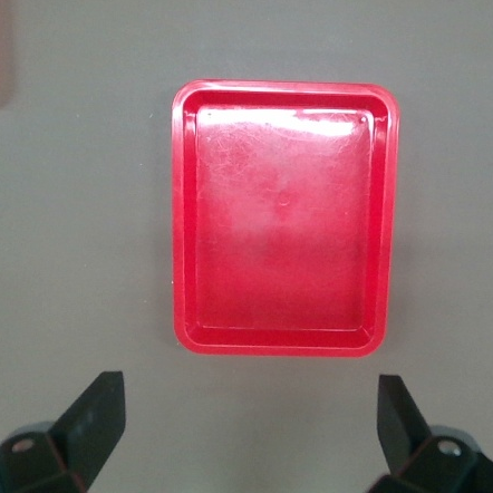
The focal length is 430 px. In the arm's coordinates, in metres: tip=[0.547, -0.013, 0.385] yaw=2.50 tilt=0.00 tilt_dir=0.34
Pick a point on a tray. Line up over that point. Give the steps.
Tray: at (284, 164)
Where the gripper would land: (272, 238)
Gap right in the image ≈ 0.018 m
Gap up in the image ≈ 0.093 m
Image right, in the arm's axes = (cos(yaw), sin(yaw)) = (cos(2.50), sin(2.50)) = (-0.801, 0.598)
Image up, in the arm's axes = (-sin(yaw), cos(yaw)) = (-0.598, -0.801)
Move = gap right × image right + gap up × image up = 0.018 × (-0.801, 0.598) + 0.093 × (-0.598, -0.801) = (-0.070, -0.064) m
Target = tip + move = (0.547, -0.013) + (-0.070, -0.064) = (0.477, -0.077) m
Length of the move = √((-0.070)² + (-0.064)²) = 0.095 m
Lined up before the move (within 0.02 m)? 0.095 ≥ 0.02, so no
